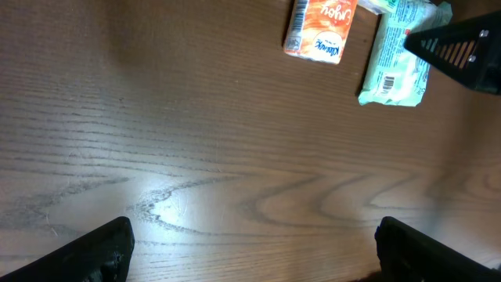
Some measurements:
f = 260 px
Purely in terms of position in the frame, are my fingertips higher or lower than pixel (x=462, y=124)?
lower
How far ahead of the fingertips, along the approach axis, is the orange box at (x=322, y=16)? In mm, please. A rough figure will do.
172
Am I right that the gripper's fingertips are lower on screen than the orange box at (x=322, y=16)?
yes
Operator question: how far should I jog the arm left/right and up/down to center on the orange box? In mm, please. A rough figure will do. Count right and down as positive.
[61, -73]
